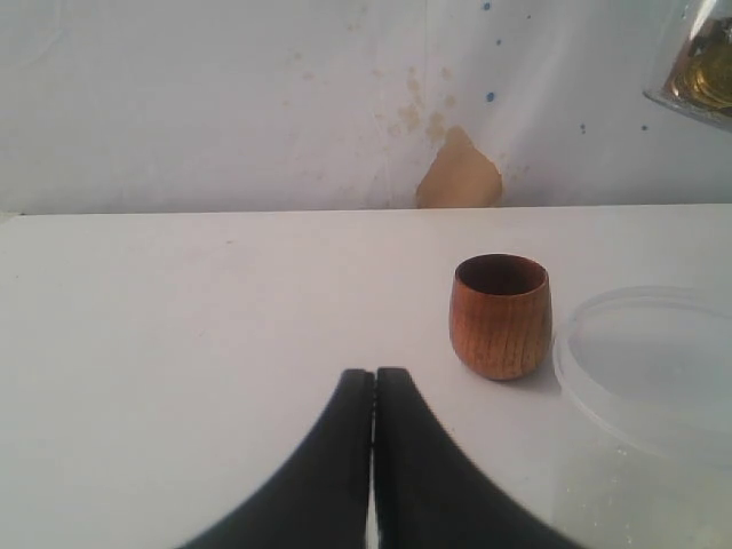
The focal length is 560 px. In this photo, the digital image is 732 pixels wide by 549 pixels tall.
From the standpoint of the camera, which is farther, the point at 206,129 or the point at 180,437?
the point at 206,129

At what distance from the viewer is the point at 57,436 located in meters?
0.399

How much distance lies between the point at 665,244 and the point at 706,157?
165 millimetres

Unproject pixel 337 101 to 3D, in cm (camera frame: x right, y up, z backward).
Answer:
(-3.0, 17.1, -65.2)

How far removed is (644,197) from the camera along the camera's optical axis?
0.705 meters

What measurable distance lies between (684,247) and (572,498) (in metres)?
0.361

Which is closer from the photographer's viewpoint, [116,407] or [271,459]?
[271,459]

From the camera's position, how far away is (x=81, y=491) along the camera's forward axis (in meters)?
0.359

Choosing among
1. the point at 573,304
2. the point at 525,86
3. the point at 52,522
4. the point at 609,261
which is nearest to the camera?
the point at 52,522

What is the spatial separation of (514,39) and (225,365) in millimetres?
441

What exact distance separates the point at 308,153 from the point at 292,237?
114 millimetres

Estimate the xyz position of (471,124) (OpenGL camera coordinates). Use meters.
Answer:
(0.126, 0.146, -0.659)

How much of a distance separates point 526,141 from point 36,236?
59.8 centimetres

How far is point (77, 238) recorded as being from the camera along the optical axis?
675 millimetres

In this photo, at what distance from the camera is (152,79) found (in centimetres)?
64.9

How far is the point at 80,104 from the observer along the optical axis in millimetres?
675

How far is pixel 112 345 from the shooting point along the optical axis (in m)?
0.482

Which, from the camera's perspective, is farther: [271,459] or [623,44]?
[623,44]

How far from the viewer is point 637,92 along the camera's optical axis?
2.061ft

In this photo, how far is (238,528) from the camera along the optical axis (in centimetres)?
6.3

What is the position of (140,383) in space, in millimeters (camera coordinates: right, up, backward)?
(-173, -104, -439)

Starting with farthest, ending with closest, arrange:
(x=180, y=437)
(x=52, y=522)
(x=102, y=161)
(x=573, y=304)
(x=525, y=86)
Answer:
(x=102, y=161), (x=525, y=86), (x=573, y=304), (x=180, y=437), (x=52, y=522)

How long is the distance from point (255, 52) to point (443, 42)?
204 mm
